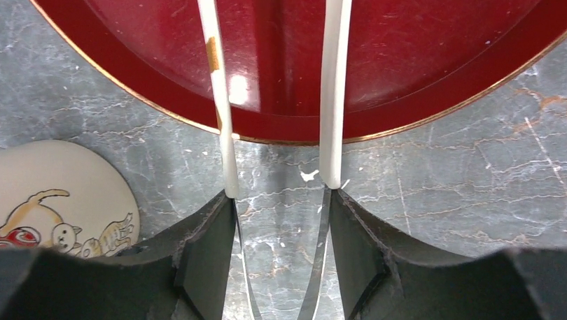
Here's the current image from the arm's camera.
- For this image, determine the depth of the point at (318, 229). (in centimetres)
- Roughly 19.4 centimetres.
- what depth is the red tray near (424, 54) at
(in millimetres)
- Roughly 153 millimetres.
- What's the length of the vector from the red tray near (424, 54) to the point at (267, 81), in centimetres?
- Roughly 8.2 centimetres.
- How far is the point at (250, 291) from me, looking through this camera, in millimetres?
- Roughly 215 millimetres.
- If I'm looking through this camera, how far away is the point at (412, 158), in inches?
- Roughly 6.8 inches.
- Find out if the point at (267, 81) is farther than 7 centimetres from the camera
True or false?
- True.
